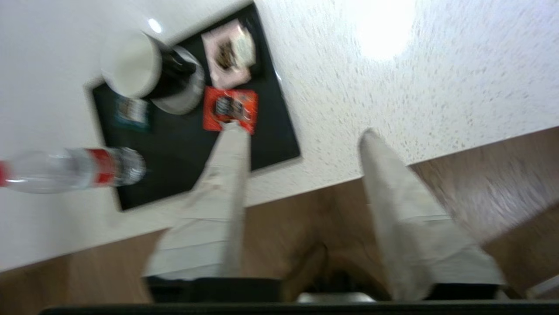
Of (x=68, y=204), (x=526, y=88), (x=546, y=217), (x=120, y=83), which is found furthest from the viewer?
(x=546, y=217)

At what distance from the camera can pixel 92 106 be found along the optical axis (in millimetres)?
539

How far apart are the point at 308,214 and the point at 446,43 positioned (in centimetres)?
93.4

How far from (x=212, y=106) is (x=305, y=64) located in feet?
0.51

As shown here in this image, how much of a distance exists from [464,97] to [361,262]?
36.02 inches

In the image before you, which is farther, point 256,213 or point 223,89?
point 256,213

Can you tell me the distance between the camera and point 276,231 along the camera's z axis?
4.110 ft

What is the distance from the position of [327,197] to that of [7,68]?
104.5cm

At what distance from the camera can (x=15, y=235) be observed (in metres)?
0.64

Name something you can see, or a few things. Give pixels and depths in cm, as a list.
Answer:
- tray (174, 149): 49.2 cm
- counter (392, 87): 37.2 cm
- sachets (230, 110): 43.6 cm

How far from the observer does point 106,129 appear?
54.1cm

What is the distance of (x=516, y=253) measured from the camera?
3.276 ft

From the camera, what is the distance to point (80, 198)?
577 millimetres

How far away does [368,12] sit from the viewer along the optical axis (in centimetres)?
37.8

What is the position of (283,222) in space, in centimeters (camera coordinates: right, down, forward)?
(0.4, 28.2, 124.2)

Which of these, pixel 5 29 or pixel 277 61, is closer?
pixel 277 61

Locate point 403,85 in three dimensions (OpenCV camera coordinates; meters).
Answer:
(0.158, -0.095, 0.367)

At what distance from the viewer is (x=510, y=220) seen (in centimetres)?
100.5
